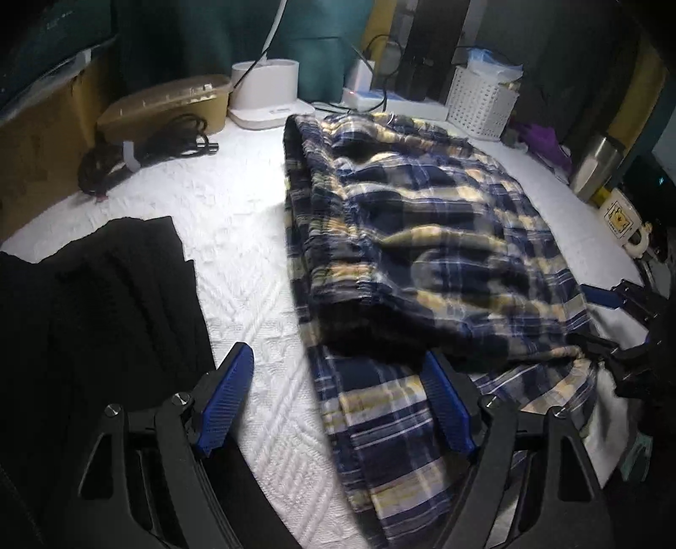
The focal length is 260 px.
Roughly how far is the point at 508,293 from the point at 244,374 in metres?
0.148

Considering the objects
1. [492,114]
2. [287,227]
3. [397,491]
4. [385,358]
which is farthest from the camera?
[492,114]

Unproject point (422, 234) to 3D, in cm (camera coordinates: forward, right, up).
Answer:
(12.8, 4.4, 2.3)

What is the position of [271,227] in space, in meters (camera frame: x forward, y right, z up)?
(0.164, -0.044, 0.033)

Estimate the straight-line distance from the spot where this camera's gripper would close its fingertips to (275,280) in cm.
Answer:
5.0

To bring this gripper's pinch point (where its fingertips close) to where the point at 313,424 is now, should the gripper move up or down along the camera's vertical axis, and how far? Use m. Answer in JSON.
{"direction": "down", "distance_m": 0.031}

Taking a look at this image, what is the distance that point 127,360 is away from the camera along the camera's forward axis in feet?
0.278

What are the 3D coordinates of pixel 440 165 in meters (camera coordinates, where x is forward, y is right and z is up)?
(0.181, 0.082, 0.090)

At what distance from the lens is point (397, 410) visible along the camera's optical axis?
0.095 meters

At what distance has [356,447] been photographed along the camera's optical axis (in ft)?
0.276

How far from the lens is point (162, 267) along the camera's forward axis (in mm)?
120

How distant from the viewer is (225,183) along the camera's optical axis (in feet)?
0.604

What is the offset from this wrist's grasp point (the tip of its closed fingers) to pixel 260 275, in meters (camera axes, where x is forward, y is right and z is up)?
(0.012, -0.044, 0.036)

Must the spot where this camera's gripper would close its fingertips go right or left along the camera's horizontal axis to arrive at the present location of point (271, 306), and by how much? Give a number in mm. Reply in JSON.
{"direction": "left", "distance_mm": 35}

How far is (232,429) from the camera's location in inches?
3.73

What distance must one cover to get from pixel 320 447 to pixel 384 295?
7.4 centimetres

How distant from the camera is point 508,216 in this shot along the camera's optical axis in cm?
18.2

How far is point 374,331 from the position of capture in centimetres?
11.1

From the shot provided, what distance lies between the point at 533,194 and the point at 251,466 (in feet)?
1.397

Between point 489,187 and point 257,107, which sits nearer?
point 489,187

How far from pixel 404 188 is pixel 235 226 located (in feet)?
0.361

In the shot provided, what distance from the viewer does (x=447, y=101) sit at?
364 mm

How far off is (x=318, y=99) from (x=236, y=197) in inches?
10.07

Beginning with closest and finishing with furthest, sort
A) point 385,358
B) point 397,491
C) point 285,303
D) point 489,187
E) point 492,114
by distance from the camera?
point 397,491, point 385,358, point 285,303, point 489,187, point 492,114

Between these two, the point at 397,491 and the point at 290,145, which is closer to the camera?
the point at 397,491

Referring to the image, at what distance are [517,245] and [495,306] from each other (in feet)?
0.253

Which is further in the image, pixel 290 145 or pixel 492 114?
pixel 492 114
